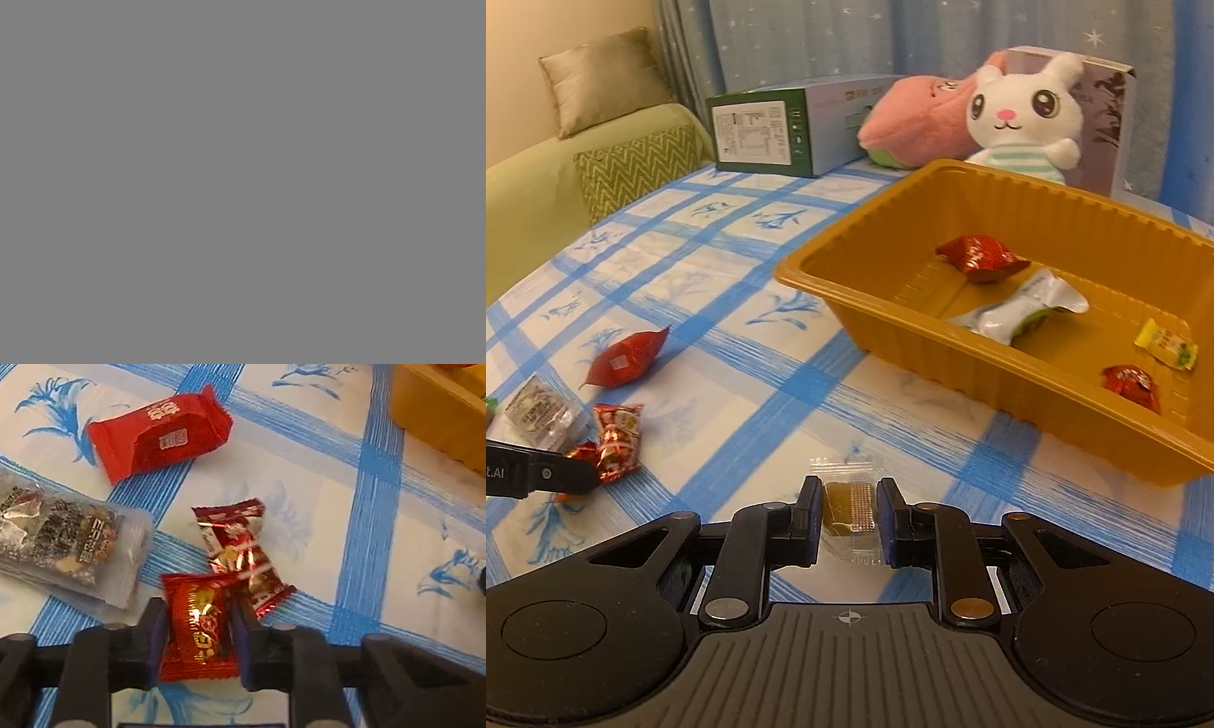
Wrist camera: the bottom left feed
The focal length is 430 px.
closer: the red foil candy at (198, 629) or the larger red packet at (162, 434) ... The red foil candy
